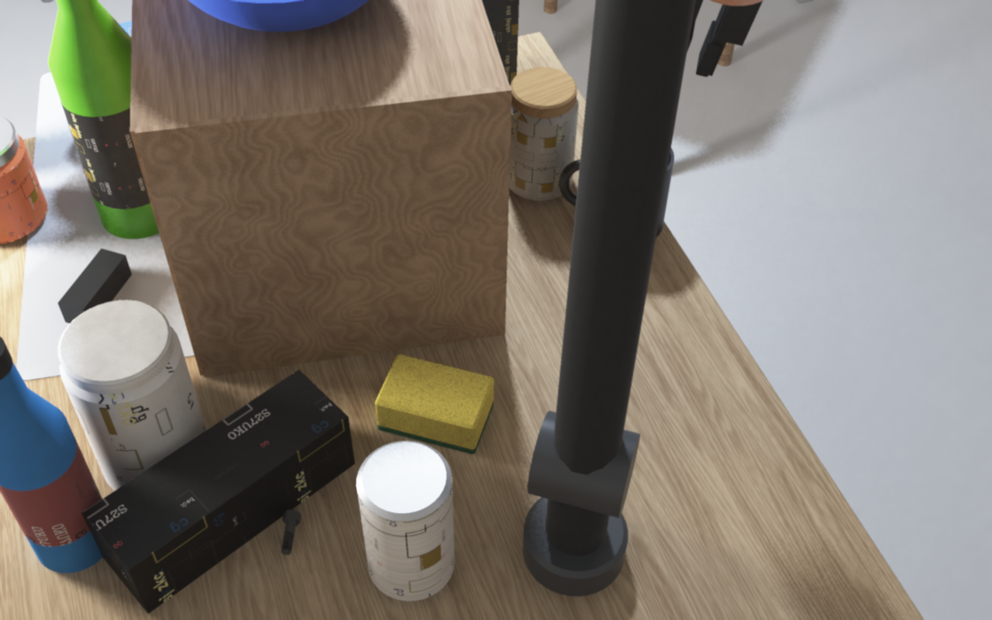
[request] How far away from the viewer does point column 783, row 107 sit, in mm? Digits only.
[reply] 2220
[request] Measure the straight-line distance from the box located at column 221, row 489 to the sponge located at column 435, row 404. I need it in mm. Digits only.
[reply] 186
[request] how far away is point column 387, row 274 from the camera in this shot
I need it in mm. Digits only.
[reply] 962
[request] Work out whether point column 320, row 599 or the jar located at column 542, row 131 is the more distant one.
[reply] jar located at column 542, row 131
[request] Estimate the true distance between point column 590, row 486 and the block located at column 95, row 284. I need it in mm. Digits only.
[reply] 518
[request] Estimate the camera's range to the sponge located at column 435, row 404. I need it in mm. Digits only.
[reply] 951
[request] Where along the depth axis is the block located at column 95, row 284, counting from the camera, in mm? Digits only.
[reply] 1048
